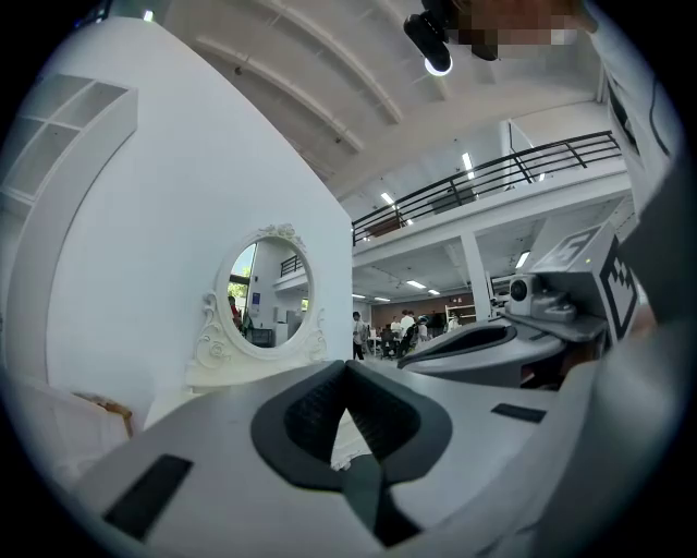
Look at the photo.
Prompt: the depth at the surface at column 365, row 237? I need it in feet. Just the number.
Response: 12.5

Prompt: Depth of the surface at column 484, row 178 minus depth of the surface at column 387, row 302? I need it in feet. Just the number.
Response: -12.9

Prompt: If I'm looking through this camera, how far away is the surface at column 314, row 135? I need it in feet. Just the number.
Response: 13.2

